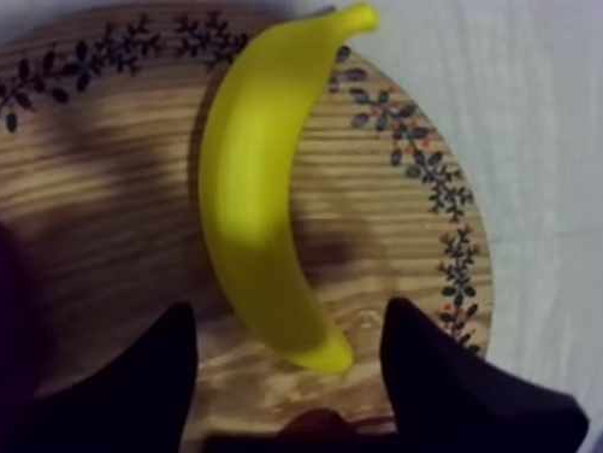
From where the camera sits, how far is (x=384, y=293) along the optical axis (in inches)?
9.02

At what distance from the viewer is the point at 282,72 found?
0.551ft

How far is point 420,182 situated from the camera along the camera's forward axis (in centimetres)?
21.9

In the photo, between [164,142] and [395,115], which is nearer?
[164,142]

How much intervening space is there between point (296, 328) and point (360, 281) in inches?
1.88

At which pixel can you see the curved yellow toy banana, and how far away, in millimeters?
(252, 181), 170 millimeters

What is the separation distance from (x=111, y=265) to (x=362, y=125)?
13.0cm

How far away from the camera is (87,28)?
166 millimetres

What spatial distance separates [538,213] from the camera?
25.7cm

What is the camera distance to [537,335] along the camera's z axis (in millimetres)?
270

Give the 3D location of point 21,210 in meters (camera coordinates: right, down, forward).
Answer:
(-0.121, -0.007, 0.175)

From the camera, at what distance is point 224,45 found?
0.609ft

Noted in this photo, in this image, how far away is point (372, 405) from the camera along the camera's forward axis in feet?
0.794

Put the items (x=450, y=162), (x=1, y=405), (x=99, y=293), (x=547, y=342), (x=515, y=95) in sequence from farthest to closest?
(x=547, y=342) → (x=515, y=95) → (x=450, y=162) → (x=99, y=293) → (x=1, y=405)

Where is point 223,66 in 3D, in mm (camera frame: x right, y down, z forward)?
(-33, -68, 188)

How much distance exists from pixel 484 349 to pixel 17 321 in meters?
0.233

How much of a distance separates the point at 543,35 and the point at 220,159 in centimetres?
21.8

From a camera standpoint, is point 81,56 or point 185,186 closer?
point 81,56
